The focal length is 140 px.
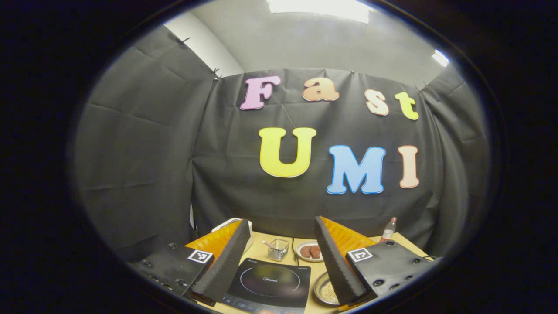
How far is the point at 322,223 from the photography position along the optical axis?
0.125 metres

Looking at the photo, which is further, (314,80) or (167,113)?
(314,80)

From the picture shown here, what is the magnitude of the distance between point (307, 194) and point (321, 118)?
52.8 centimetres

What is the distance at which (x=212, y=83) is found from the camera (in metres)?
1.041

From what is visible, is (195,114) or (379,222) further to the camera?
(195,114)

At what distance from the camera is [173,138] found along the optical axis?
0.711 meters

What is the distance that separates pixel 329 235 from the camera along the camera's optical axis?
99 mm

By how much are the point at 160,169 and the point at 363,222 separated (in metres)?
1.300

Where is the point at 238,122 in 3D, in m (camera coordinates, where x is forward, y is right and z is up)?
(0.902, -0.286, 0.278)

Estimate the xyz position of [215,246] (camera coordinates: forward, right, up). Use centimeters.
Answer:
(8.1, -5.1, -7.9)

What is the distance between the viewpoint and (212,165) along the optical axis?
86.6 cm

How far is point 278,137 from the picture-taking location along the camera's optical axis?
829 mm

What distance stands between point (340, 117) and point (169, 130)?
1100 mm

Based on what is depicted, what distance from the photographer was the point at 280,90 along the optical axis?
896 millimetres

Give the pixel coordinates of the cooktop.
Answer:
[270, 283]

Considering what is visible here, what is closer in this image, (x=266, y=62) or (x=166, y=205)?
(x=166, y=205)

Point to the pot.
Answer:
[324,291]

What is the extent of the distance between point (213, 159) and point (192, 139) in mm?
259

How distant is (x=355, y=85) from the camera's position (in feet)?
2.580
